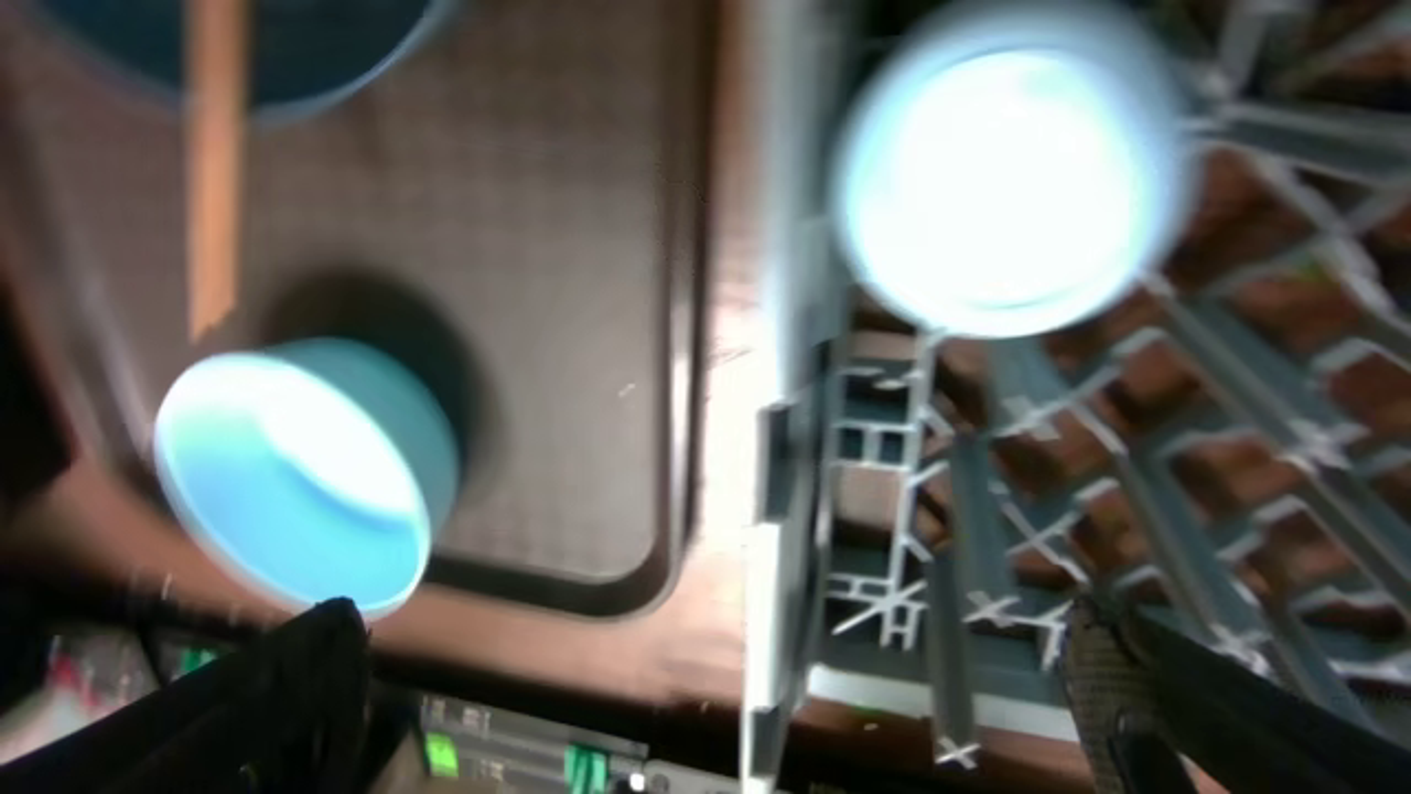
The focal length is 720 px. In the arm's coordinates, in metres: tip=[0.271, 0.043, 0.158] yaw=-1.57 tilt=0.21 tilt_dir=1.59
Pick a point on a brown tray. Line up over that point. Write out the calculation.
Brown tray: at (472, 208)
Spot straight below the gripper: (768, 422)
Offset right in the image ≈ -0.122 m
Offset up in the image ≈ 0.023 m
Image right, in the arm's axes = (cos(yaw), sin(yaw)) = (cos(-1.57), sin(-1.57)) = (0.001, -1.000)
Image up, in the arm's axes = (-sin(yaw), cos(yaw)) = (1.000, 0.001)
Move = offset right * image right + offset up * image up = -0.122 * (0.001, -1.000) + 0.023 * (1.000, 0.001) = (0.023, 0.122) m
New position = tip + move = (0.271, 0.043) + (0.023, 0.122) = (0.294, 0.165) m
Distance to move = sqrt(0.023^2 + 0.122^2) = 0.124 m
Lined up to begin with (within 0.02 m)? 0.124 >= 0.02, so no
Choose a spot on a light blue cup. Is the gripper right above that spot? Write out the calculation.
Light blue cup: at (305, 440)
Spot straight below the gripper: (768, 422)
Offset right in the image ≈ -0.223 m
Offset up in the image ≈ -0.086 m
Image right, in the arm's axes = (cos(yaw), sin(yaw)) = (cos(-1.57), sin(-1.57)) = (0.001, -1.000)
Image up, in the arm's axes = (-sin(yaw), cos(yaw)) = (1.000, 0.001)
Move = offset right * image right + offset up * image up = -0.223 * (0.001, -1.000) + (-0.086) * (1.000, 0.001) = (-0.086, 0.223) m
New position = tip + move = (0.271, 0.043) + (-0.086, 0.223) = (0.185, 0.266) m
Distance to move = sqrt((-0.086)^2 + 0.223^2) = 0.239 m
Lined up (within 0.02 m)? 0.239 >= 0.02, so no
